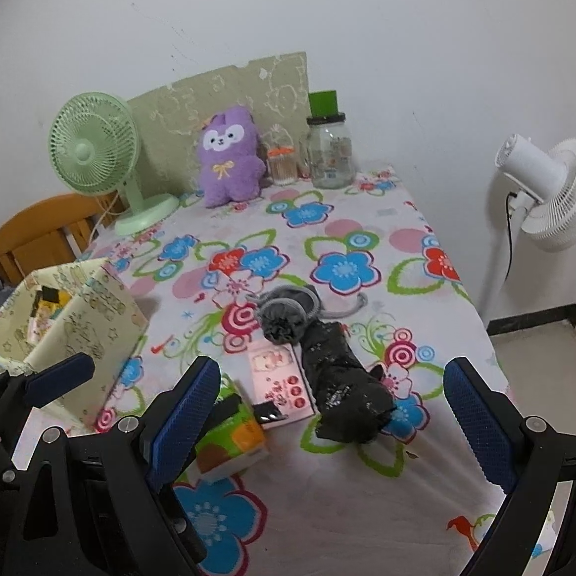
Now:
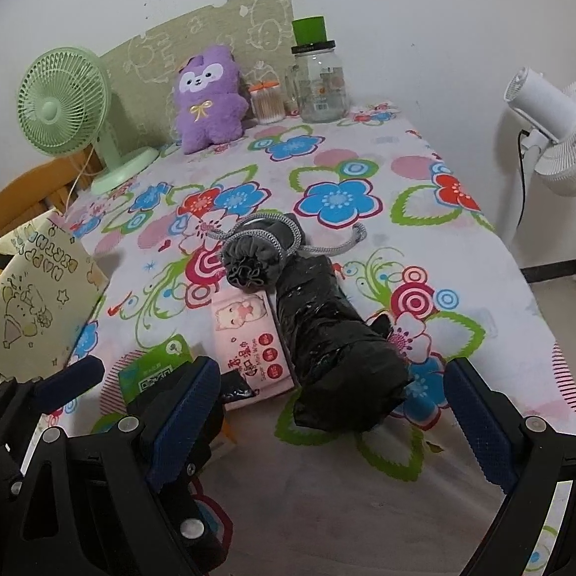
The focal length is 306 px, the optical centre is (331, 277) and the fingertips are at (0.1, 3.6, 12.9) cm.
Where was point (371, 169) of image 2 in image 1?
[373, 242]
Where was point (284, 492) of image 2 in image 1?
[306, 486]
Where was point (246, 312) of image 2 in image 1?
[276, 359]
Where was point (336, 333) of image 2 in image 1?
[346, 377]
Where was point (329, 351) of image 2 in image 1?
[341, 388]
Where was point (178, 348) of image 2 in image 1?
[226, 383]
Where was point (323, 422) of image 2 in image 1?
[334, 437]
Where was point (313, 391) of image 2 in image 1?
[328, 415]
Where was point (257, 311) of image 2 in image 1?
[285, 359]
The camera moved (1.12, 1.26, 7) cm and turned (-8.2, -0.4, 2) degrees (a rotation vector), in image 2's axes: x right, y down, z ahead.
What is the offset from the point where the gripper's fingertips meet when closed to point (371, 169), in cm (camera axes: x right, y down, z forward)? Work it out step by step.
In image 1: (373, 242)
Lens distortion: too large to triangulate
Depth ≈ 31.3 cm
Right of the camera ≈ 4.3 cm
Down from the camera ≈ -11.6 cm
From the fingertips = (right, down, depth) - fingertips = (4.3, -11.6, 31.3) - (0.1, 3.6, 12.9) = (4.2, -15.2, 18.4) cm
Between the fingers? no
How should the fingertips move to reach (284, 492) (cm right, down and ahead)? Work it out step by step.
In image 1: (306, 486)
Lens distortion: too large to triangulate
Depth ≈ 11.6 cm
Right of the camera ≈ -2.2 cm
Down from the camera ≈ 10.1 cm
From the fingertips = (right, down, depth) - fingertips = (-2.2, 10.1, 11.6) - (0.1, 3.6, 12.9) = (-2.3, 6.5, -1.3) cm
Between the fingers? no
